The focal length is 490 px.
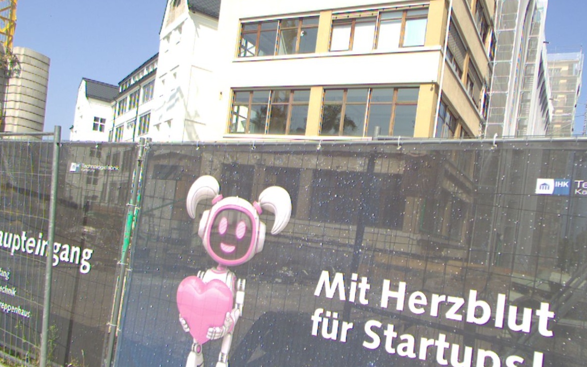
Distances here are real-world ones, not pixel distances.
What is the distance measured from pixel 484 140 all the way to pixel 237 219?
1503mm

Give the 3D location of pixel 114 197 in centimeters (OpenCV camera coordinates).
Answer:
(-134, 11, 378)

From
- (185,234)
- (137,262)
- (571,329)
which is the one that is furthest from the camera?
(137,262)

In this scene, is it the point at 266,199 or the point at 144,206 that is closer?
the point at 266,199

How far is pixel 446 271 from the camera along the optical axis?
2315mm

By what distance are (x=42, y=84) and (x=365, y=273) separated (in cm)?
2038

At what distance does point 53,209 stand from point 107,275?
3.06 feet

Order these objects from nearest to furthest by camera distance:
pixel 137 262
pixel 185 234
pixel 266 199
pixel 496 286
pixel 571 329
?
1. pixel 571 329
2. pixel 496 286
3. pixel 266 199
4. pixel 185 234
5. pixel 137 262

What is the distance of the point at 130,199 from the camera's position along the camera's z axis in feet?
12.1

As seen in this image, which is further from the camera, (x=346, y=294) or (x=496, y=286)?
(x=346, y=294)

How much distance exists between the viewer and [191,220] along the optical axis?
10.7 feet

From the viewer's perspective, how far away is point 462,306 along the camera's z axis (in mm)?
2239

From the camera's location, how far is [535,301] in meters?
2.08

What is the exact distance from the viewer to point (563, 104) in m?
2.13

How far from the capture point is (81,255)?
12.6 feet

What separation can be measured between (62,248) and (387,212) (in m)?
2.81

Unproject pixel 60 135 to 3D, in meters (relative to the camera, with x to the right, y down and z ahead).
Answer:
(-1.65, -0.32, 3.61)

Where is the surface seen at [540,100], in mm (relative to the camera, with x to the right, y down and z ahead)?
(1070, -342, 2148)

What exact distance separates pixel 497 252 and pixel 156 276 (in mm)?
2198

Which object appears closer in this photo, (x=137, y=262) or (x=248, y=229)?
(x=248, y=229)

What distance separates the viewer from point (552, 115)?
221 centimetres

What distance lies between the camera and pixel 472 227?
2318 millimetres

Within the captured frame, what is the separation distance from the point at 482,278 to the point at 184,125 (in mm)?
39869
